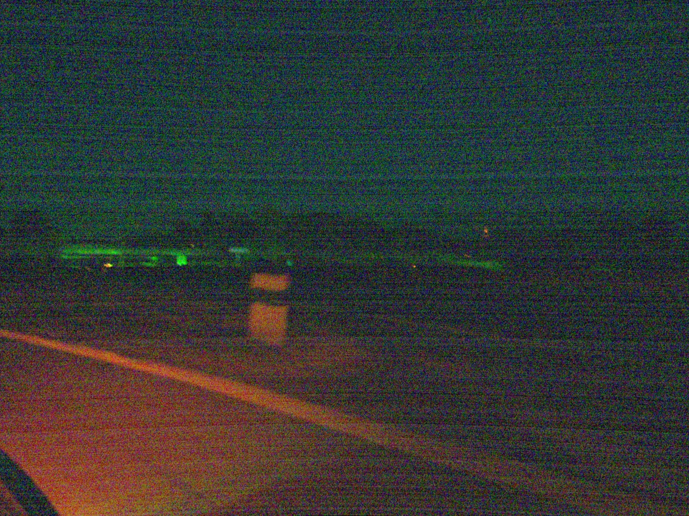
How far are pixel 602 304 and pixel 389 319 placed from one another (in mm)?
6426

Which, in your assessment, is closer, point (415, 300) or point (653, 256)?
point (415, 300)

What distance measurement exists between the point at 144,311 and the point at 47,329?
4.04m

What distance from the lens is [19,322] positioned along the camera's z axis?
9.74 m

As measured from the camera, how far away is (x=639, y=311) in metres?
10.1

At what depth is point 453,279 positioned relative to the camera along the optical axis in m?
19.0

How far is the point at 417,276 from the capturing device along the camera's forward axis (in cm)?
2098

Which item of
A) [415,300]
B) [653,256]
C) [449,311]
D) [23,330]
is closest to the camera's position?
[23,330]

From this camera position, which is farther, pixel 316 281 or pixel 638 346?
pixel 316 281

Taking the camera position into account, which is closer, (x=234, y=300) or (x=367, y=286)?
(x=234, y=300)

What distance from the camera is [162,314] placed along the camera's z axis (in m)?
11.2

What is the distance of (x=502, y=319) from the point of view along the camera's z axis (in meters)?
9.44

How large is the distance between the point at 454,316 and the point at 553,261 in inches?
3030

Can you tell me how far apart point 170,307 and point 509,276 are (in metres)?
12.2

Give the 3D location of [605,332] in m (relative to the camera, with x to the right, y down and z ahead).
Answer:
(4.64, 1.28, 7.58)

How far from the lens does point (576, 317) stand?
9392 mm

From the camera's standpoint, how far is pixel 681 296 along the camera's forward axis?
12239 millimetres

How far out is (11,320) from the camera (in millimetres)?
10079

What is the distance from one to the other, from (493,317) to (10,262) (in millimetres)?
93616

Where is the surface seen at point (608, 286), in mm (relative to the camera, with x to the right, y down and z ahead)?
(8556, 890, 13769)

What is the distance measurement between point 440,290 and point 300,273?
15.1 meters

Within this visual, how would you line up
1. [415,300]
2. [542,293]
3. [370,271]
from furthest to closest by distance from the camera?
[370,271]
[542,293]
[415,300]

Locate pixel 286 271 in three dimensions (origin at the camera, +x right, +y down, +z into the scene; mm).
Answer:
(-4457, 992, 33301)
